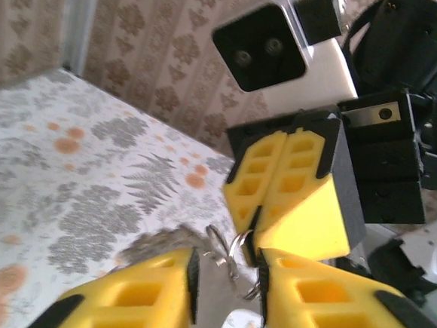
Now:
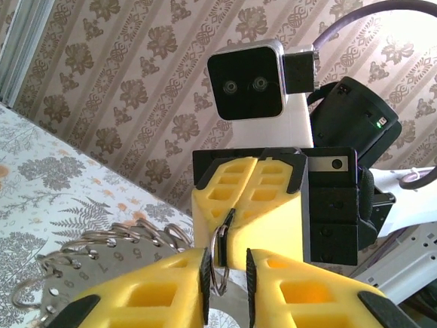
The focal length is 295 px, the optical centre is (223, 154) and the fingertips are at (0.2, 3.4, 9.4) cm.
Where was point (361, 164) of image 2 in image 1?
[430, 91]
